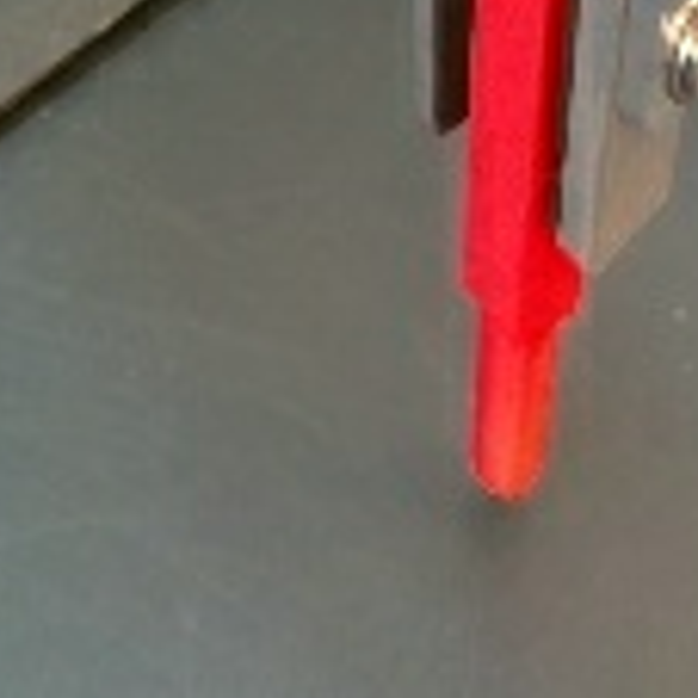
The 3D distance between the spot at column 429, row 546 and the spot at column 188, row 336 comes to 73mm.
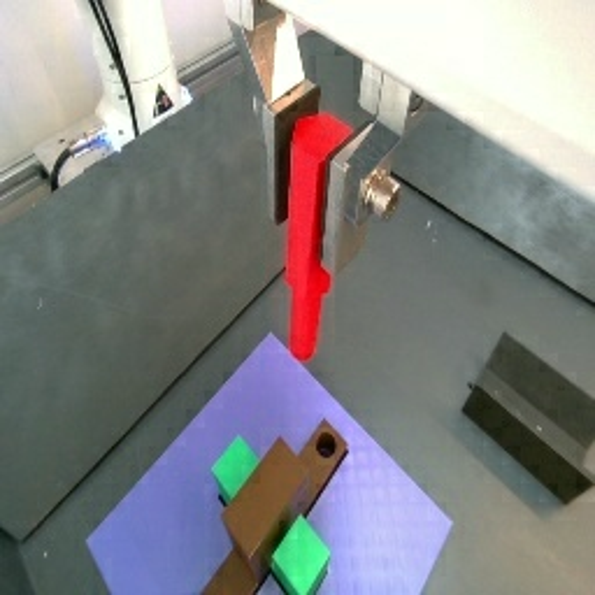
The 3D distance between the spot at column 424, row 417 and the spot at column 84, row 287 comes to 398mm.
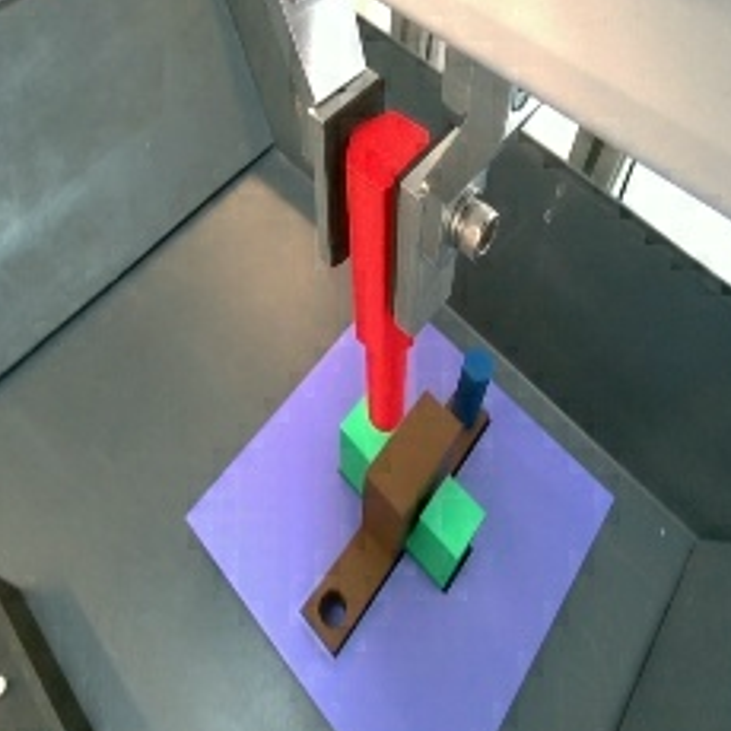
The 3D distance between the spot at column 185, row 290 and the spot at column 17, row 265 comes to 153mm.
